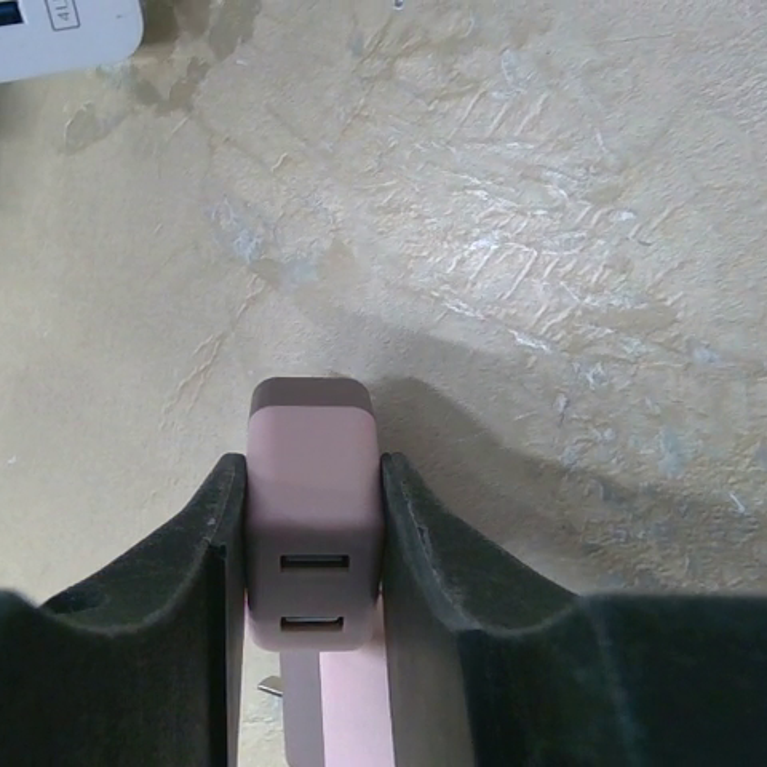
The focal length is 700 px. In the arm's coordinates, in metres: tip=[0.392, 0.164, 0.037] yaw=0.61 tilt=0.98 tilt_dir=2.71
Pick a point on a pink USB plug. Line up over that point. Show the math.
Pink USB plug: pixel (315, 499)
Going straight down, the gripper lands at: (386, 448)
Gap right in the image: about 0.015 m (measured parallel to the ground, though from here the point appears left of the landing spot)
Gap up in the image: about -0.001 m
Image right, in the arm's axes = (cos(yaw), sin(yaw)) = (cos(0.61), sin(0.61)) = (0.820, 0.573)
Image up, in the arm's axes = (-sin(yaw), cos(yaw)) = (-0.573, 0.820)
Move = gap right * image right + gap up * image up = 0.015 * (0.820, 0.573) + (-0.001) * (-0.573, 0.820) = (0.013, 0.008) m
New position = tip + move = (0.392, 0.164) + (0.013, 0.008) = (0.405, 0.172) m
Length of the move = sqrt(0.013^2 + 0.008^2) = 0.015 m
Lined up already (within 0.02 m)? 0.015 < 0.02, so yes
